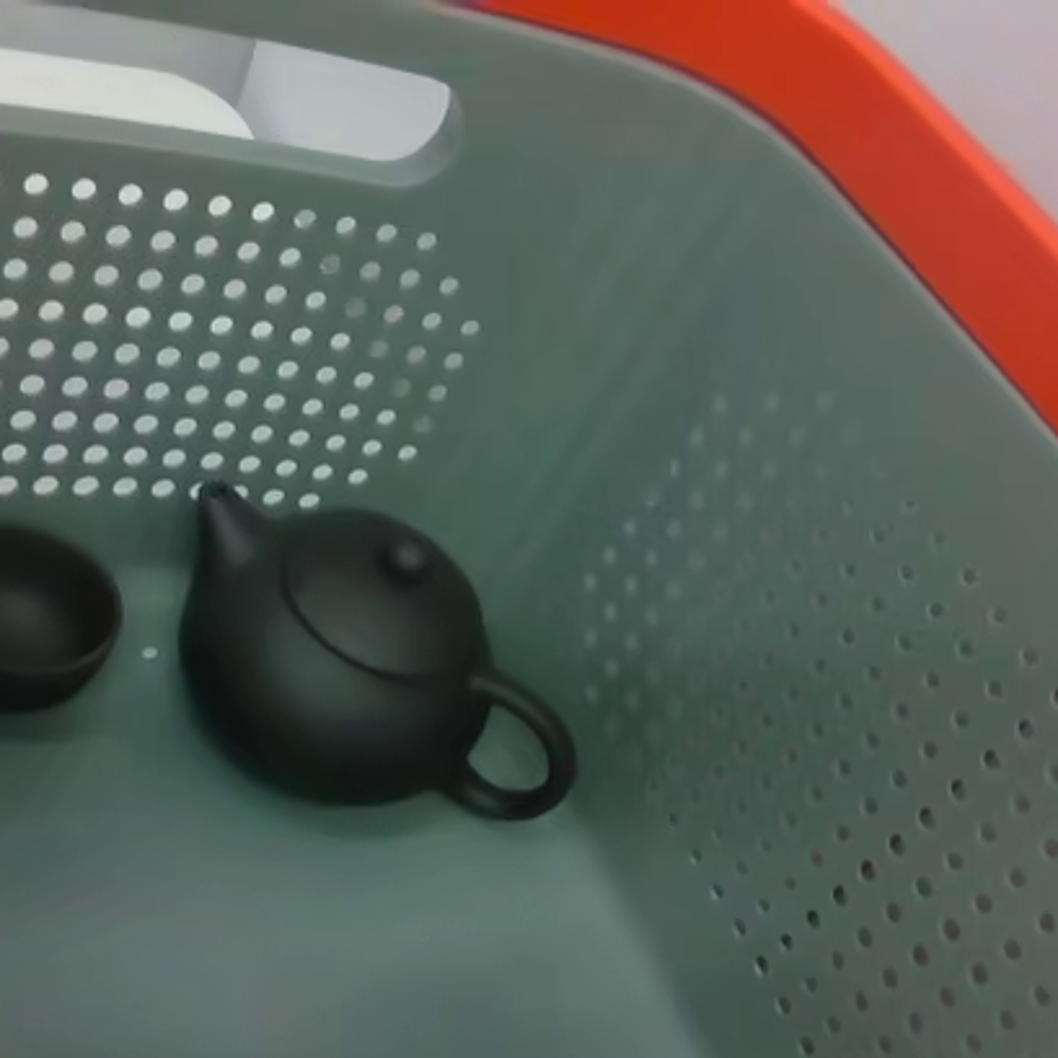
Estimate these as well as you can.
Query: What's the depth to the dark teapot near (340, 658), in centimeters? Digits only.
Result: 37.0
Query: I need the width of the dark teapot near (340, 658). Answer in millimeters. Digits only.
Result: 82
